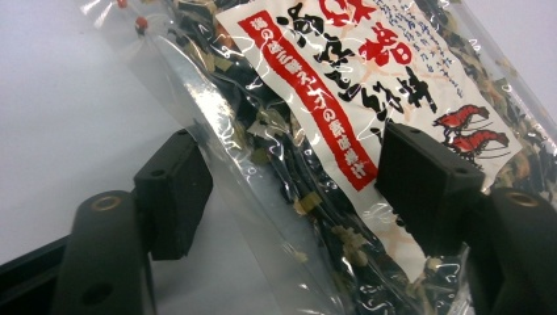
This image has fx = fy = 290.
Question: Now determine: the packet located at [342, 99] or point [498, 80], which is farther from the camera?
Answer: point [498, 80]

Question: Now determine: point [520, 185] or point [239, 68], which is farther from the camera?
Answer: point [520, 185]

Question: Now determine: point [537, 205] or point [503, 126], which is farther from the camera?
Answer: point [503, 126]

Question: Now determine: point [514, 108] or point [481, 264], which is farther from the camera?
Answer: point [514, 108]

